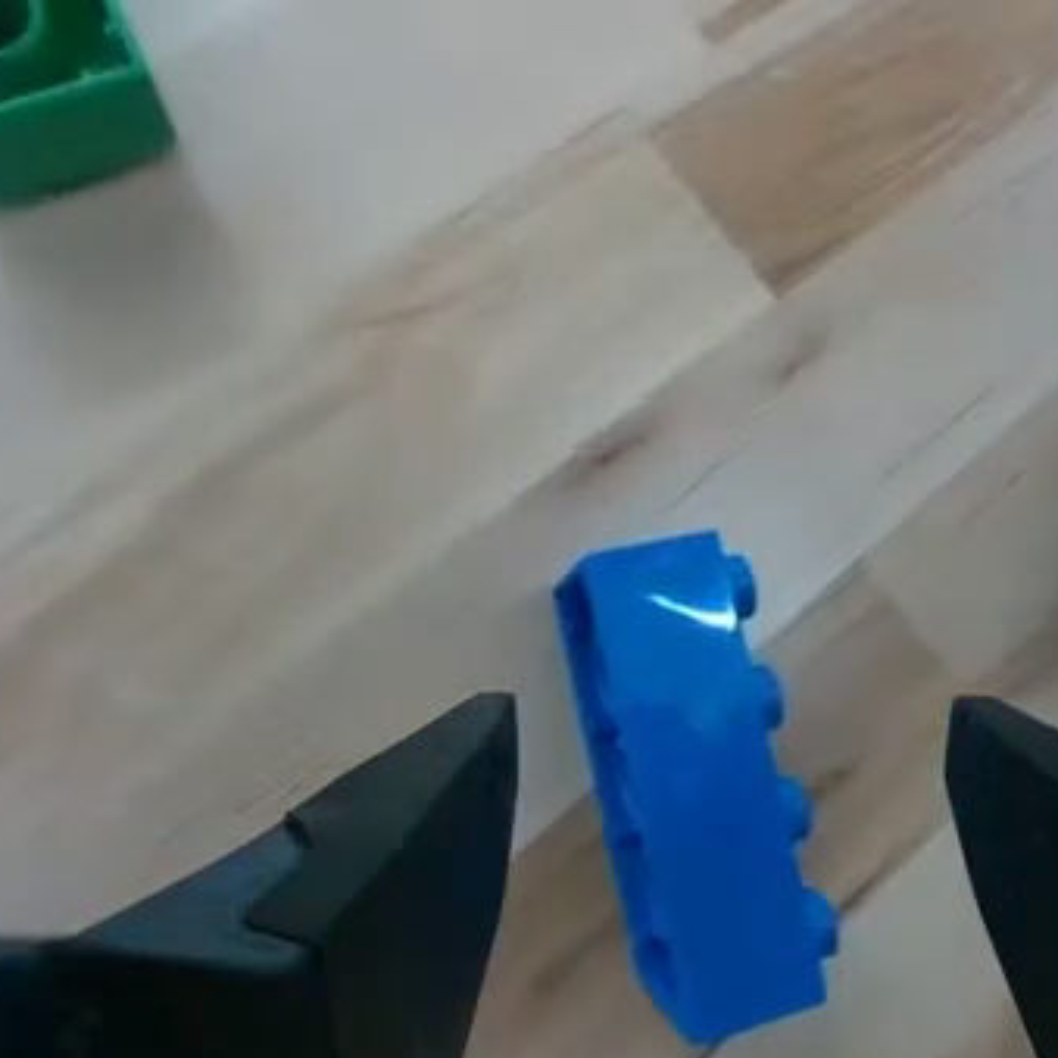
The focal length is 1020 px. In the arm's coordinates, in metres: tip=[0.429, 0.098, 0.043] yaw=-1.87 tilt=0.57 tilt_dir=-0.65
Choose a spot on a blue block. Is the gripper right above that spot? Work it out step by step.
Blue block: pixel (697, 788)
Going straight down, the gripper lands at: (698, 750)
Offset right in the picture ≈ 0.000 m
Offset up in the picture ≈ -0.005 m
Picture right, in the arm's axes = (cos(yaw), sin(yaw)) = (cos(-1.87), sin(-1.87)) = (-0.295, -0.956)
Picture up, in the arm's axes = (-sin(yaw), cos(yaw)) = (0.956, -0.295)
Move = offset right × picture right + offset up × picture up = 0.000 × (-0.295, -0.956) + (-0.005) × (0.956, -0.295) = (-0.005, 0.001) m
New position = tip + move = (0.429, 0.098) + (-0.005, 0.001) = (0.424, 0.099) m
Distance to move = √((-0.005)² + 0.001²) = 0.005 m
Lined up (within 0.02 m)? 0.005 < 0.02, so yes
